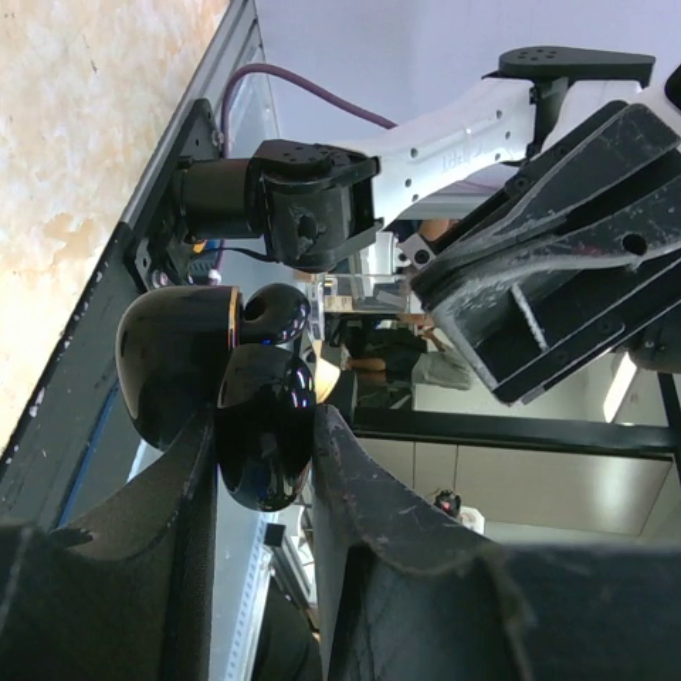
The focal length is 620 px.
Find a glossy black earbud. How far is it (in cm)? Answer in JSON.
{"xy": [268, 396], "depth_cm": 12.9}
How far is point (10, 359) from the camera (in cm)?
30.9
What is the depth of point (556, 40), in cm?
64.7
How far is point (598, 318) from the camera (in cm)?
21.3
